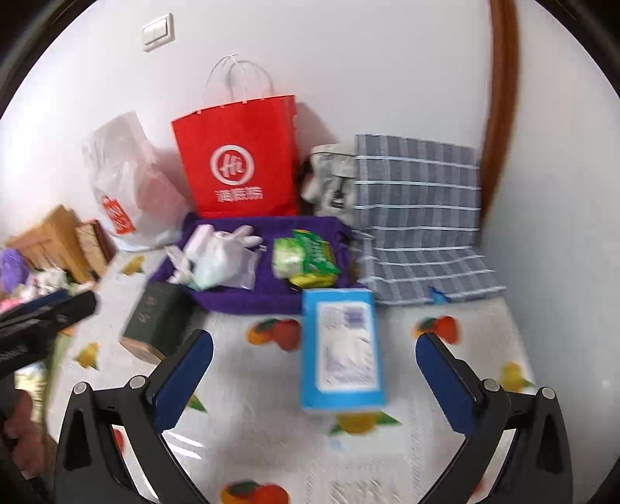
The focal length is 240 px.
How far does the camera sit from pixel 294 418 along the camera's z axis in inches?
9.68

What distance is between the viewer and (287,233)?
1.590 ft

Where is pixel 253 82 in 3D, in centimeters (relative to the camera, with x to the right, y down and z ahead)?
(-13.2, -38.6, 38.9)

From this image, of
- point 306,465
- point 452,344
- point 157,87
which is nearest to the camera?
point 306,465

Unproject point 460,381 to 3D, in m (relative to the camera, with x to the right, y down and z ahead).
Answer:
(0.053, 0.043, 0.068)

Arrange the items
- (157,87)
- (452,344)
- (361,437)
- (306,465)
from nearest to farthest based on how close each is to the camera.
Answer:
1. (306,465)
2. (361,437)
3. (452,344)
4. (157,87)

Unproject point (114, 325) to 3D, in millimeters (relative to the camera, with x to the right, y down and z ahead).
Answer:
(-390, 121, 330)

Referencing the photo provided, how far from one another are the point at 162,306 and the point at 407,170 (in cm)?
45.1

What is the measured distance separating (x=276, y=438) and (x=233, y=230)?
0.404 meters

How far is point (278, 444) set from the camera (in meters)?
0.220

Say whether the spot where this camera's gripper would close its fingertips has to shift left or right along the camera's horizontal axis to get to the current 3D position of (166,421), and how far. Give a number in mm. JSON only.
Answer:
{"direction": "left", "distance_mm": 54}

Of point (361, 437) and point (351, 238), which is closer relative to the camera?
point (361, 437)

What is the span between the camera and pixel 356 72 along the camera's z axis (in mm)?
377

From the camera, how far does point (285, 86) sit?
0.401 meters

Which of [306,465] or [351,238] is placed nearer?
[306,465]

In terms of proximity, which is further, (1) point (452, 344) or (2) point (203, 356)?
(1) point (452, 344)

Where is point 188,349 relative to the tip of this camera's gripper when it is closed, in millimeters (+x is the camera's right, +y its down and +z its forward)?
(-55, 0, -42)

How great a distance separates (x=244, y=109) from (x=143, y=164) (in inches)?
9.09

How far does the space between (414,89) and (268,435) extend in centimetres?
67.2

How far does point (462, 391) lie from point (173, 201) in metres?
0.564

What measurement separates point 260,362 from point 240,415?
0.080 meters

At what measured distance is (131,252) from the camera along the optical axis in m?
0.479

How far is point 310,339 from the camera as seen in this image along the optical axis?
0.266 meters

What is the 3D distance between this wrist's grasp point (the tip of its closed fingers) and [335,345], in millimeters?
142

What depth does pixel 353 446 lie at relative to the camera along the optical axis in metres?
0.216

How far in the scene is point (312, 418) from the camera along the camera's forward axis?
0.245 metres

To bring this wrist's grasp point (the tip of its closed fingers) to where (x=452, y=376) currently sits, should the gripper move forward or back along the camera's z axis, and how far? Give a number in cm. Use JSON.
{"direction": "back", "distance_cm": 5.6}
